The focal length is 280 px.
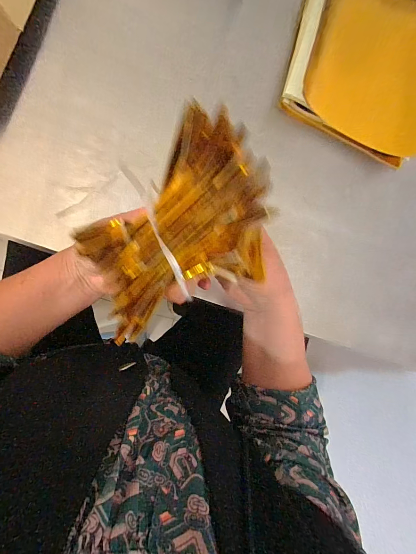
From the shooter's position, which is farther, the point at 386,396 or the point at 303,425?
the point at 386,396

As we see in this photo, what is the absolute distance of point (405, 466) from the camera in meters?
0.699

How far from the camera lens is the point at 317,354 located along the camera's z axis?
965mm

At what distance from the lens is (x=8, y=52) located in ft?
0.996

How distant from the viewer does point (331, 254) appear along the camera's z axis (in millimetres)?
441

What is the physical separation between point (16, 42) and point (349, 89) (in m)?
0.437

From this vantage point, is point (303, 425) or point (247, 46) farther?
point (247, 46)

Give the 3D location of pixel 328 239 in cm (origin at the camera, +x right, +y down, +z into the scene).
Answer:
(17.1, -4.7, 44.4)

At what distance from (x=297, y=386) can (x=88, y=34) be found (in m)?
0.495

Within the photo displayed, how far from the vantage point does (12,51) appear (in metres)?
0.308

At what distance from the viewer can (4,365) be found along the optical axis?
254 millimetres

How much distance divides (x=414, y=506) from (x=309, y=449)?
627mm

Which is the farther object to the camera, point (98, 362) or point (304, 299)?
point (304, 299)

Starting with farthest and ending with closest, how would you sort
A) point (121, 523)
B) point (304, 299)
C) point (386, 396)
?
1. point (386, 396)
2. point (304, 299)
3. point (121, 523)

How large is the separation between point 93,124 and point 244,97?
0.735ft

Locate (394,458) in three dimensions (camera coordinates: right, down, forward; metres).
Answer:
(0.470, 0.478, 0.728)

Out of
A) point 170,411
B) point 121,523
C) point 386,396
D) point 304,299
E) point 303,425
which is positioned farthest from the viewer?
point 386,396

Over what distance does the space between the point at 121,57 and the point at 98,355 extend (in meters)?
0.381

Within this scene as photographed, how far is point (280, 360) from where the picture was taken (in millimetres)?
312

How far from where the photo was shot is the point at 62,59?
0.353 meters

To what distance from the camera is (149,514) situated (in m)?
0.163

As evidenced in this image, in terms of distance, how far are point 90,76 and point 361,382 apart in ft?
3.093

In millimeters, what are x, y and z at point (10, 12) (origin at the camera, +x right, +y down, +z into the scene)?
(-206, -265, 298)
